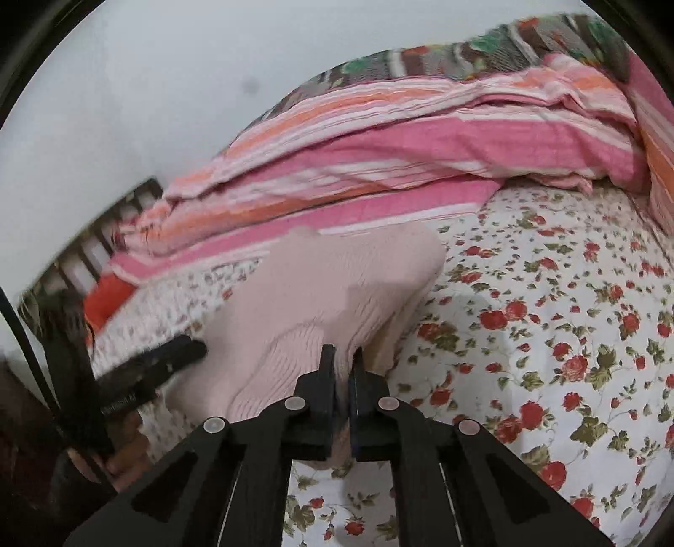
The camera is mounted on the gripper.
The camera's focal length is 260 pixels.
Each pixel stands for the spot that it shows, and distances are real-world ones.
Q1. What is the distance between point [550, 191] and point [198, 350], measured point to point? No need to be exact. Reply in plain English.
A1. I'd say 496mm.

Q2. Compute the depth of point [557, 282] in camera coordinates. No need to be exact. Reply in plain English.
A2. About 175mm.

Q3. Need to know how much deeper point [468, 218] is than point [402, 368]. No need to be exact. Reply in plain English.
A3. I'd say 128mm.

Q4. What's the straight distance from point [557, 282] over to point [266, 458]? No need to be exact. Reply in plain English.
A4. About 249mm.

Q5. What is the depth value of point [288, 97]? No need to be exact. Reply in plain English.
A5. Its depth is about 477mm.

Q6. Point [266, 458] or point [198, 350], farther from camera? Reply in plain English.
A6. I think point [198, 350].

